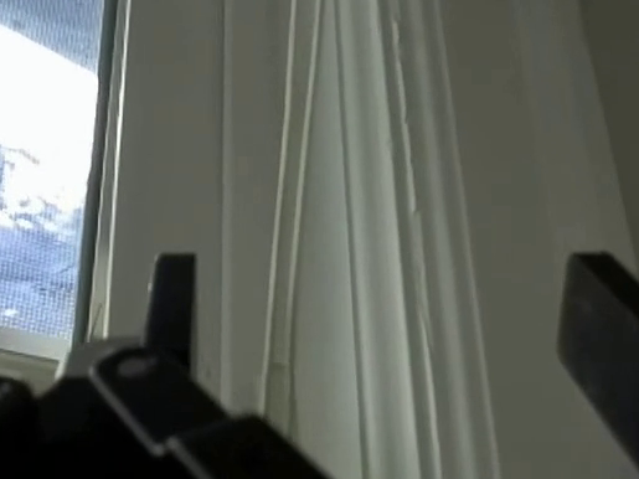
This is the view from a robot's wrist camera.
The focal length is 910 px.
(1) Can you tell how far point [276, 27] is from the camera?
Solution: 0.312 m
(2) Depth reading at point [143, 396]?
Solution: 0.114 m
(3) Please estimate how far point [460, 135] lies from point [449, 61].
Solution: 0.027 m
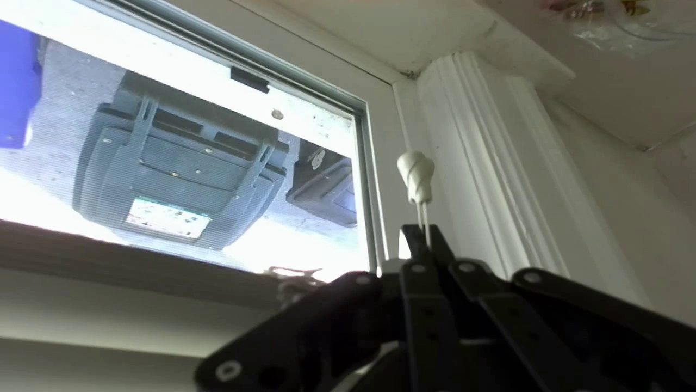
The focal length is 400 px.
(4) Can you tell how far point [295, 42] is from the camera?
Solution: 0.302 m
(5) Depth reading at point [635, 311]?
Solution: 0.104 m
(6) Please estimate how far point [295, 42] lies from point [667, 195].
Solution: 0.529 m
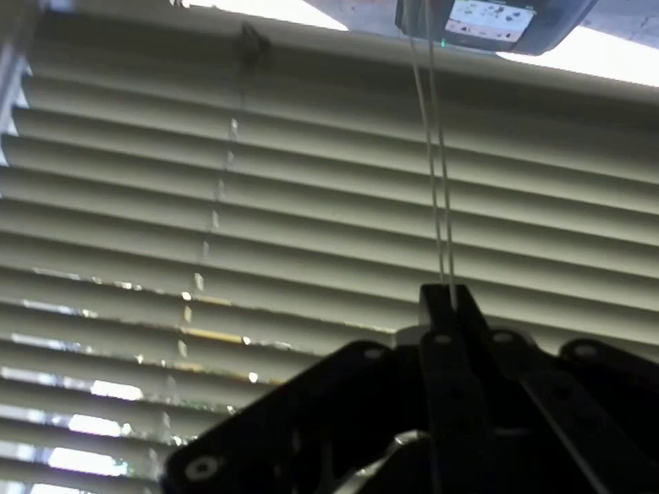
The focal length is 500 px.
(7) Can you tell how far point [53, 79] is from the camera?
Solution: 0.374 m
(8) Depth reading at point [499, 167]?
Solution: 0.350 m
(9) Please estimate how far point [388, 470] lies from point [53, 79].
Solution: 0.389 m
